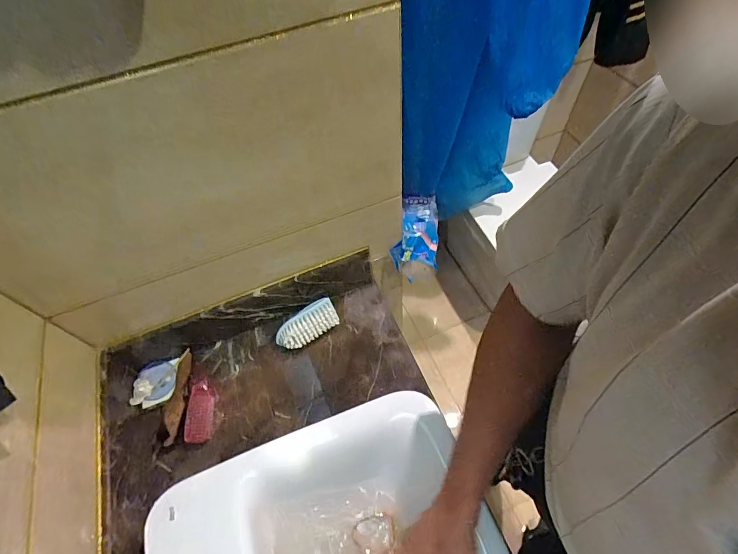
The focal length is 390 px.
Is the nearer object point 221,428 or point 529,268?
point 529,268

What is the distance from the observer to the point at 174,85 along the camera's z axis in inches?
17.52

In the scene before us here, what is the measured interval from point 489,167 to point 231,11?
0.798 metres

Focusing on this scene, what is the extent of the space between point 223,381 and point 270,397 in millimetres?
99

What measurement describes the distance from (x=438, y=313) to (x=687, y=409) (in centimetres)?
135.1

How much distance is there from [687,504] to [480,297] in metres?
1.347

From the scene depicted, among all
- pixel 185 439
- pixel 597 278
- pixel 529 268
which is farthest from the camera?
pixel 185 439

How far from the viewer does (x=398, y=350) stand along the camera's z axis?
30.55 inches

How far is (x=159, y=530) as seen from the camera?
1.788 feet

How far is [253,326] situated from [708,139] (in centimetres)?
75.7

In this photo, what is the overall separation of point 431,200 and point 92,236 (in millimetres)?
706

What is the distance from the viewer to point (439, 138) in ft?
3.114

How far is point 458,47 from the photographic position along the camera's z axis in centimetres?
74.8

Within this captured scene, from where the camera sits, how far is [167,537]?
54.5 centimetres

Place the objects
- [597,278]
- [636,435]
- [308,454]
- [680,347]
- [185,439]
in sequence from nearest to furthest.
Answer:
1. [680,347]
2. [636,435]
3. [597,278]
4. [308,454]
5. [185,439]

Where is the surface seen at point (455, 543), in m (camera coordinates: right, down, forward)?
(0.090, 0.279, 0.408)

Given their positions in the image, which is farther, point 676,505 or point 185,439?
point 185,439

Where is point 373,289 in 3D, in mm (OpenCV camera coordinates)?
(9, 27, 864)

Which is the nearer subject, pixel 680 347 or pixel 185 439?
pixel 680 347

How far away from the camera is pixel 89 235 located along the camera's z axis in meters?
0.536

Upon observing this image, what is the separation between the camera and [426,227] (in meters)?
0.907

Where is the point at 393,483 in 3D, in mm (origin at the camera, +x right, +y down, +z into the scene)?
(38, 319, 604)

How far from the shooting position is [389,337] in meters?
0.794
